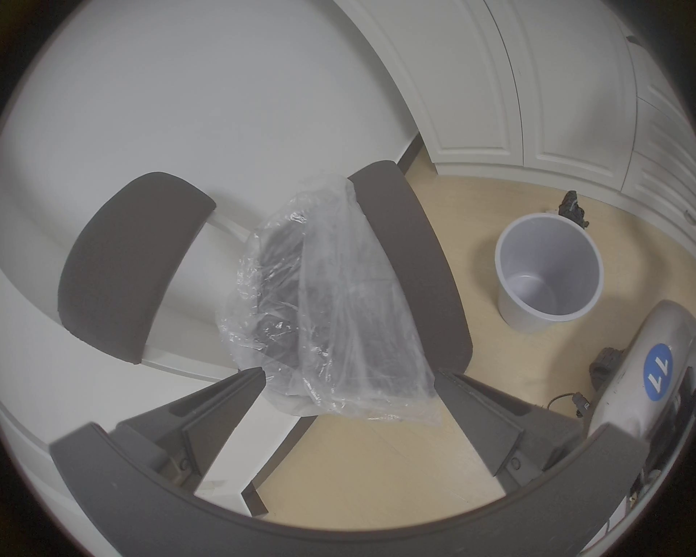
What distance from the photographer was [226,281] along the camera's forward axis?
0.540 meters

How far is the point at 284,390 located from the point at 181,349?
251mm

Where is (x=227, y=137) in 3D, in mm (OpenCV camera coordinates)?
(-351, -413, 406)

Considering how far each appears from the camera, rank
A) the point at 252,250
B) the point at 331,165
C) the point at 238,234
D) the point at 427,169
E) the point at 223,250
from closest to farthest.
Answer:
the point at 252,250 → the point at 238,234 → the point at 223,250 → the point at 331,165 → the point at 427,169

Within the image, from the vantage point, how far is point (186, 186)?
1.035ft

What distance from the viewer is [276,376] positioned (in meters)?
0.197

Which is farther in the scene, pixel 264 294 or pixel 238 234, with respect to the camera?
pixel 238 234

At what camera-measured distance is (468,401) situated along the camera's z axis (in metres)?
0.062

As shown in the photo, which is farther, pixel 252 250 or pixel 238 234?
pixel 238 234

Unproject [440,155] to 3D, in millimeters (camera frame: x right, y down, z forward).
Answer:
(408, -542, 682)

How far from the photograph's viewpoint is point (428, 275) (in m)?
0.174

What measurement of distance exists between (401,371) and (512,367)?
19.80 inches

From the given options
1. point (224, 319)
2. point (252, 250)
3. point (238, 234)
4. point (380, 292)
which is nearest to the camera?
point (380, 292)

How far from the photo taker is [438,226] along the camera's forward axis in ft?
2.276

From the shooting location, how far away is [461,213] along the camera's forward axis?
0.656m

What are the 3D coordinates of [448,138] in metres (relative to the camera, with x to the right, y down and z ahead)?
(0.398, -0.558, 0.581)

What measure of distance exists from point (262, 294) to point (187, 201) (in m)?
0.289

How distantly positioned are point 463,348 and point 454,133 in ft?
2.634

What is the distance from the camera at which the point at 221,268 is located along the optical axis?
517 mm

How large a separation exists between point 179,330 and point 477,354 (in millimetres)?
791

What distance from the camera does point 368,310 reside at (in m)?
0.160

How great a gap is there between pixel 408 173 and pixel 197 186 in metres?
0.985

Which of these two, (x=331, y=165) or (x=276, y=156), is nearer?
(x=276, y=156)
